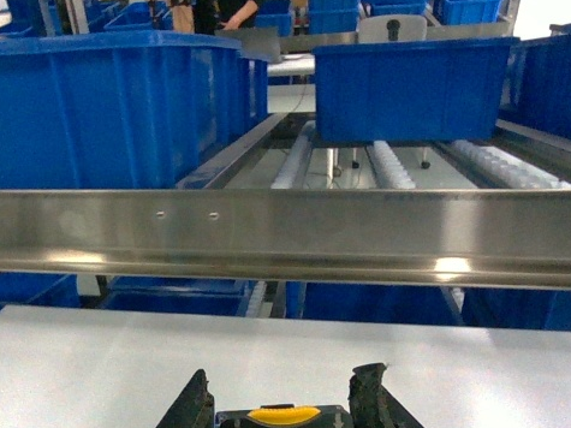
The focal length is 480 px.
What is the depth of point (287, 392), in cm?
47.9
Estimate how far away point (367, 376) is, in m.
0.087
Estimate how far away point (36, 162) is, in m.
0.518
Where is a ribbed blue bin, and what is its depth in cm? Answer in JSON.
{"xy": [356, 108], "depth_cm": 88.5}
